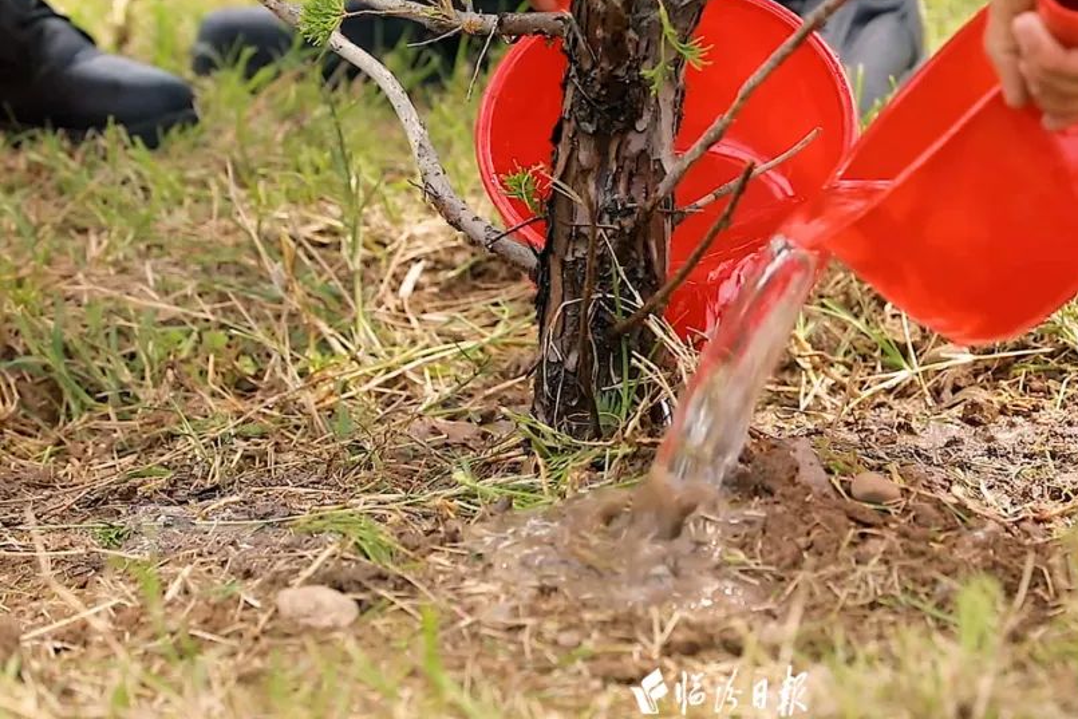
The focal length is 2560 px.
Let me know the depth of the thin twig at [691, 259]. Answer: 127 cm.
Need the thin twig at [691, 259]'s length. Answer: 11 cm.
